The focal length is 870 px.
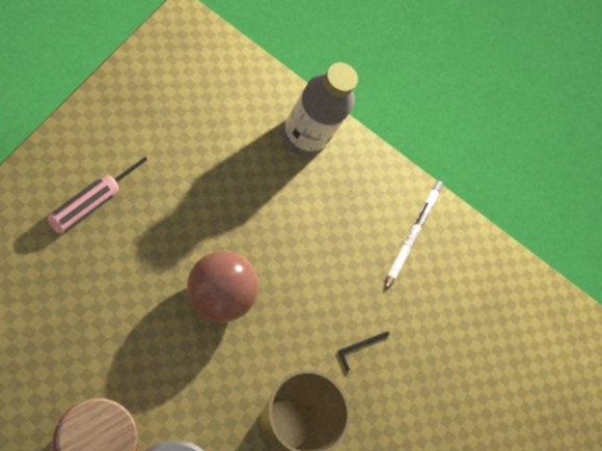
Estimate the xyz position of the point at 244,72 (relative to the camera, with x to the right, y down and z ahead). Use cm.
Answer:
(-6.1, -16.6, 93.7)

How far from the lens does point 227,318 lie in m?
0.79

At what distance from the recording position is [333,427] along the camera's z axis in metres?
0.77

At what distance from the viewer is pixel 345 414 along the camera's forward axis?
2.468 feet

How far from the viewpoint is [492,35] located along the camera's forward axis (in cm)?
212.1

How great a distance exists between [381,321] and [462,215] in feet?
0.53

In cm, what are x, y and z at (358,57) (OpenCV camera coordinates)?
(13.2, -38.5, 198.2)

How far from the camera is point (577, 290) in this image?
0.96 meters

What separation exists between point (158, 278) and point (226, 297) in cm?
8.8

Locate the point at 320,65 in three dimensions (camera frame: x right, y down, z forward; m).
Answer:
(0.043, -0.359, 1.944)

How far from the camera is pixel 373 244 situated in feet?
2.98

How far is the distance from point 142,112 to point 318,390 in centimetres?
33.5

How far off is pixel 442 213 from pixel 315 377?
0.28 meters

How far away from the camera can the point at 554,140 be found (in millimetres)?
2060

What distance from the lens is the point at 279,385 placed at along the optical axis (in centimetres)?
74.1

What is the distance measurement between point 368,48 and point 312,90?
120.5 cm

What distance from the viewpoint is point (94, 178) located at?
845 mm
